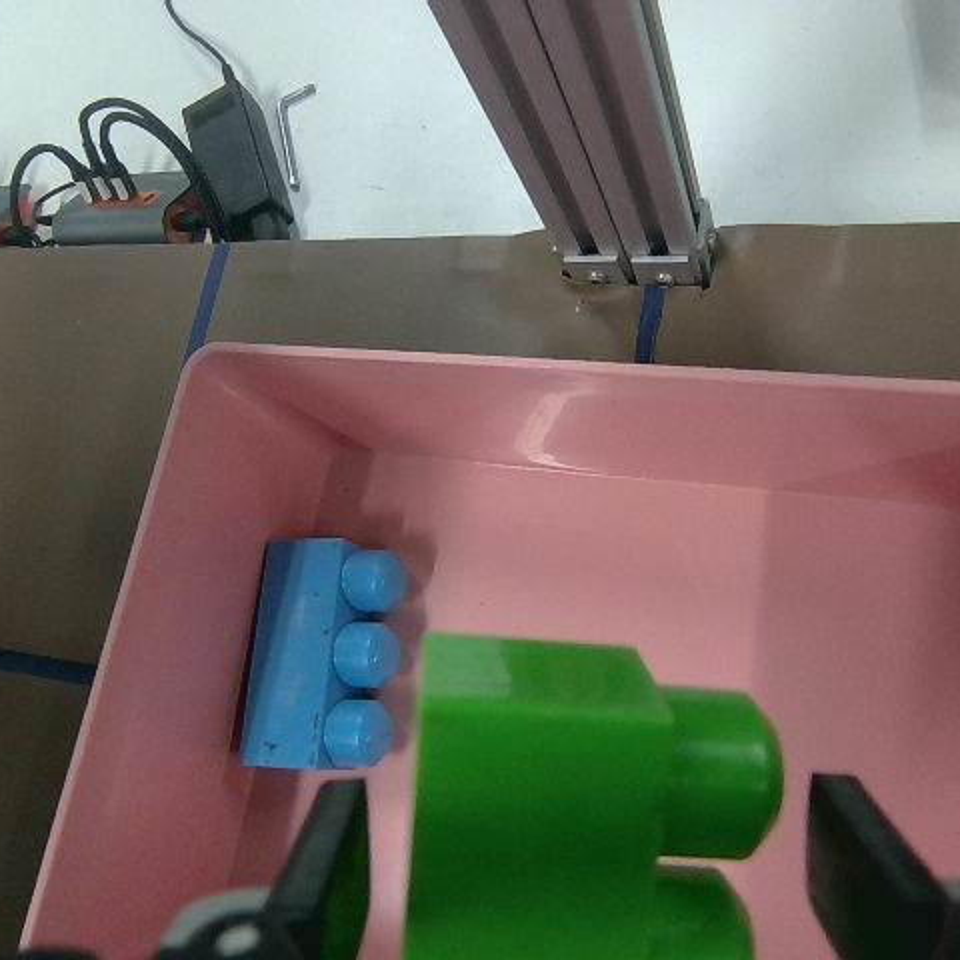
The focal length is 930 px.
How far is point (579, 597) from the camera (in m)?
0.39
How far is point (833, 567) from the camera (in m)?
0.36
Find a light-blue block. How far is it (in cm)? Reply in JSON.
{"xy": [323, 645], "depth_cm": 38.6}
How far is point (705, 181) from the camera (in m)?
0.52
